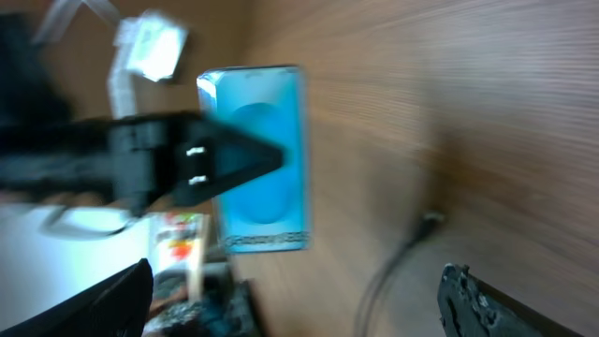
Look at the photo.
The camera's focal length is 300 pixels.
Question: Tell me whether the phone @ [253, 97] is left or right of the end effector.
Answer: It's left for the phone @ [253, 97].

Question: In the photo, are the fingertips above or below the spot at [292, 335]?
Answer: The fingertips appear above the spot at [292, 335] in the photo.

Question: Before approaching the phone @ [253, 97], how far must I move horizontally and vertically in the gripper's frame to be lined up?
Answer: The gripper should go 32 mm to the left and 26 mm up.

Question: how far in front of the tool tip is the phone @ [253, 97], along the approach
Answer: About 146 mm along the axis.

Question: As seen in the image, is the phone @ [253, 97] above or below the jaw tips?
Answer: The phone @ [253, 97] appears above the jaw tips in the image.

